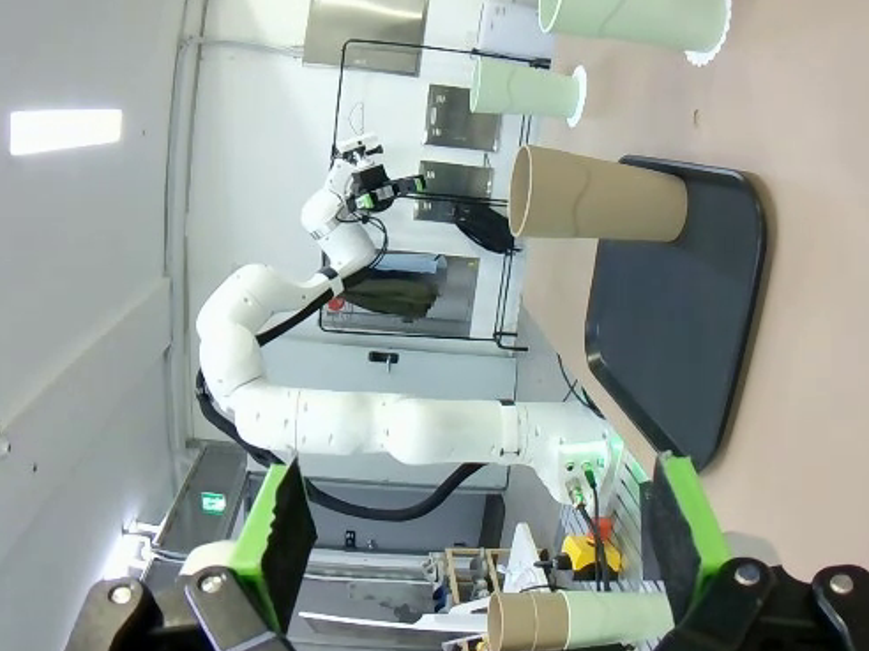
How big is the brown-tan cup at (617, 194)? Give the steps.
Physical size ≈ 16.8 cm
Opposite edges: (511, 191), (686, 196)
Size in the image = √((686 - 511)² + (196 - 191)²) = 175 px
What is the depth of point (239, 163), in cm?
415.1
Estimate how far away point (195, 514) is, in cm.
422.0
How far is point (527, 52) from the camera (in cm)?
405.2
